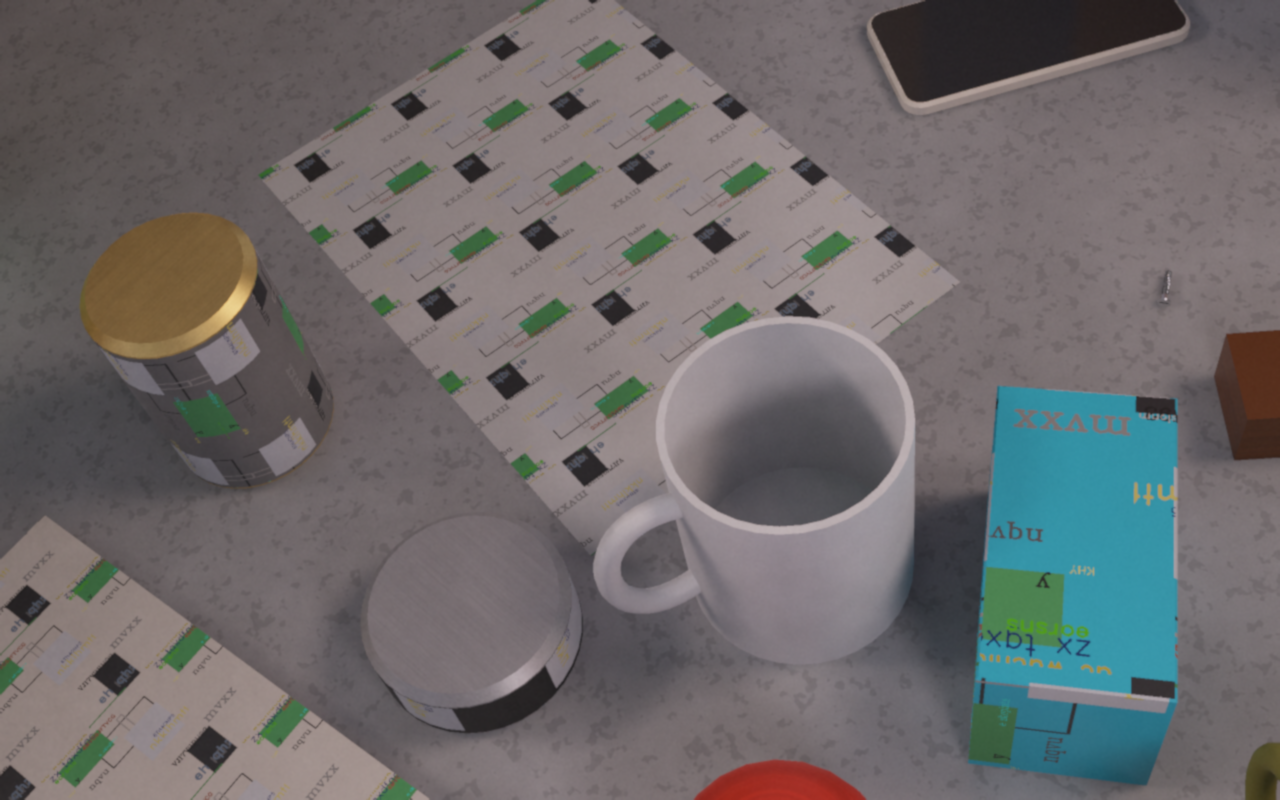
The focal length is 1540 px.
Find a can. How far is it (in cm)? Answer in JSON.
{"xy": [472, 622], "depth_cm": 59.9}
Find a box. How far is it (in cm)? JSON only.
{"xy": [1078, 586], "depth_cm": 52.3}
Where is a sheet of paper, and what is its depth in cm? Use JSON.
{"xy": [586, 239], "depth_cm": 74.4}
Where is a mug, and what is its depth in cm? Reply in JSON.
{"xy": [782, 463], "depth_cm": 64.9}
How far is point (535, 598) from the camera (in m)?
0.601
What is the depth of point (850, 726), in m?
0.590
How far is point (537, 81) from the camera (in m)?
0.809
